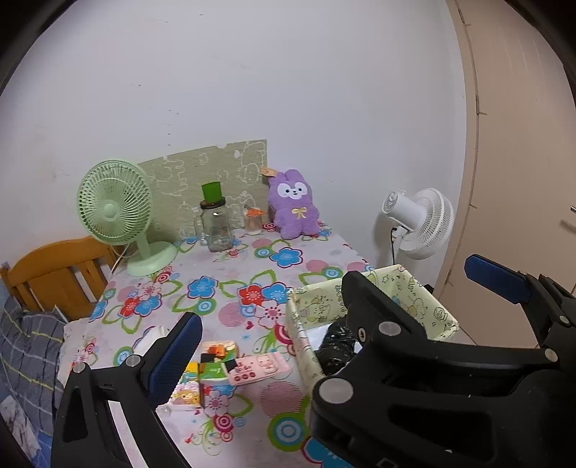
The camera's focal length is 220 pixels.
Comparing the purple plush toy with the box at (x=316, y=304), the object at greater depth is the purple plush toy.
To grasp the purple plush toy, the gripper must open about 11.6cm.
